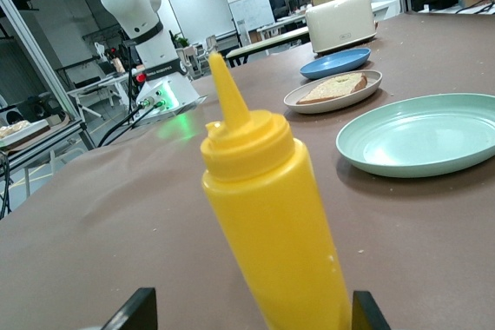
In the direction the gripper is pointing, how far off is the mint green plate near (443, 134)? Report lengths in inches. In the pointing direction, the distance still to close between the jaws and the mint green plate near (443, 134) is 9.6 inches.
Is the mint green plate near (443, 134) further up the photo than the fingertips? Yes.
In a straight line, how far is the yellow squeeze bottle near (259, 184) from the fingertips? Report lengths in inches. The yellow squeeze bottle near (259, 184) is located 2.7 inches from the end effector's fingertips.
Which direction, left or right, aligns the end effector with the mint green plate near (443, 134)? Relative to the end effector, the mint green plate near (443, 134) falls on the right.
